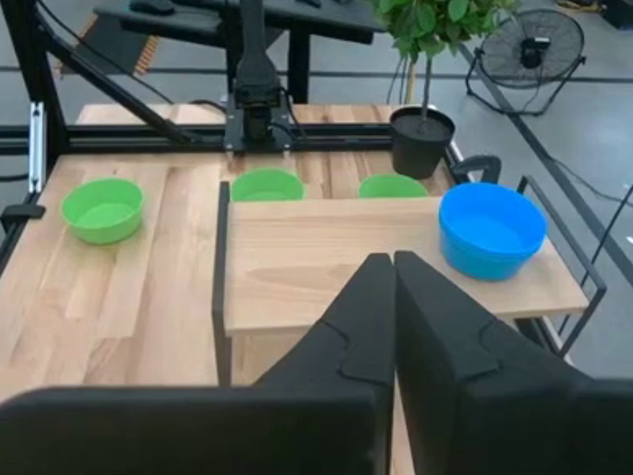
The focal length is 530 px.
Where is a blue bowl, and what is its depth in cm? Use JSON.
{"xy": [490, 221], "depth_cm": 64.6}
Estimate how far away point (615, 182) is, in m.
2.469
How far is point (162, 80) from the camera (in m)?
2.946
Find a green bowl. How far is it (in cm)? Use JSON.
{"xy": [103, 204], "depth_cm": 83.3}
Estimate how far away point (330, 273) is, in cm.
59.1
